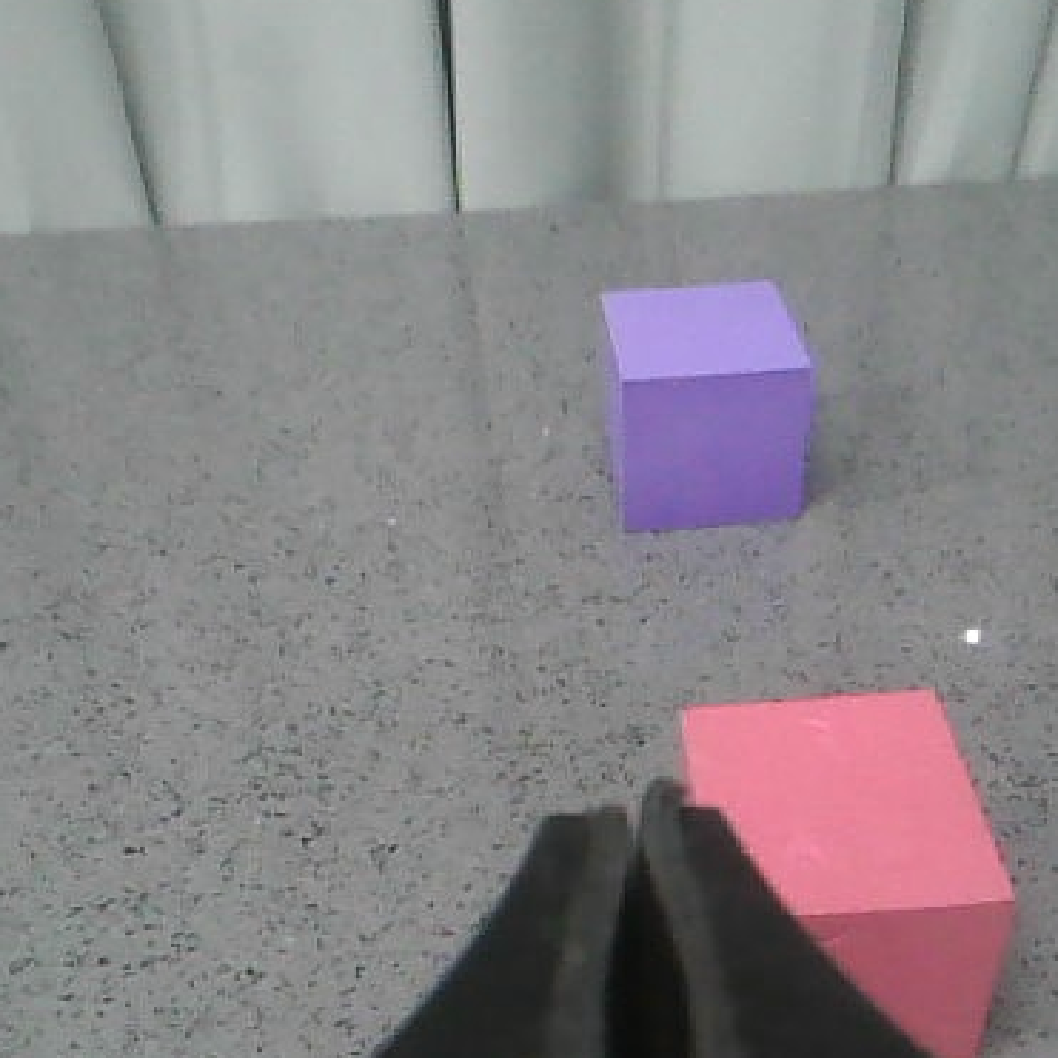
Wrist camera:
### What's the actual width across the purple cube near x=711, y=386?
2.5 inches

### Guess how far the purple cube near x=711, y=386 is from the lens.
17.3 inches

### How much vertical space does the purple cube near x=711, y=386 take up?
2.4 inches

